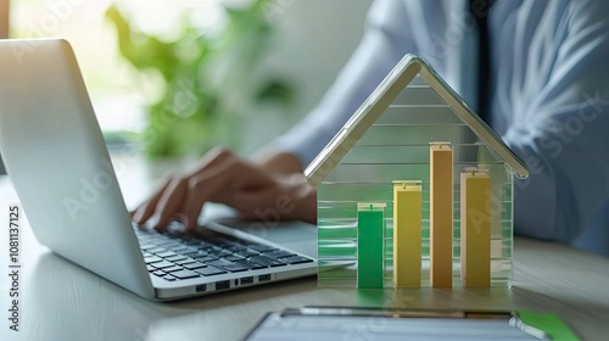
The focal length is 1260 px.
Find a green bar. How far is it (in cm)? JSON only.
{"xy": [369, 246], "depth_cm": 121.2}
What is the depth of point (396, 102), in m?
1.20
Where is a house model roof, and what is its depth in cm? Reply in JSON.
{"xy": [409, 108], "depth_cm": 119.3}
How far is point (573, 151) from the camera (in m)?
1.47
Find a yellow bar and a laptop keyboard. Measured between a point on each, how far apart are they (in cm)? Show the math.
Yellow bar: pixel (441, 214), depth ≈ 121.2 cm
Laptop keyboard: pixel (207, 255), depth ≈ 130.8 cm
Difference across the image ≈ 23.7 cm
Depth difference = 130.8 - 121.2 = 9.6 cm
Distance = sqrt(difference across the image^2 + depth difference^2) = sqrt(23.7^2 + 9.6^2) = 25.6 cm
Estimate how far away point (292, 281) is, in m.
1.24
